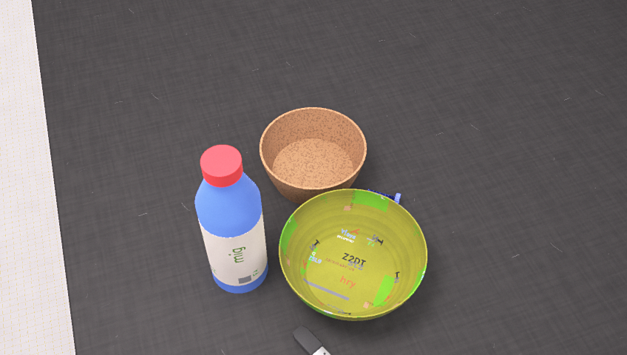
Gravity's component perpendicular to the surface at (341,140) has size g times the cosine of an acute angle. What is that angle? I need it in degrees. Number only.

73

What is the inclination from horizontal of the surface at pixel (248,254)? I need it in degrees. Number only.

90

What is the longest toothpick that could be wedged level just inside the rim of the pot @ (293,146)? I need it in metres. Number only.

0.102

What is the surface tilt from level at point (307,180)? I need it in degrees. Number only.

0

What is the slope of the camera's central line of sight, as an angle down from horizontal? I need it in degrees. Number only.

53

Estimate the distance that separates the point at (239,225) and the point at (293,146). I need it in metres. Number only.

0.199

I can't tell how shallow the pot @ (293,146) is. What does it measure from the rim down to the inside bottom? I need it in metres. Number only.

0.037

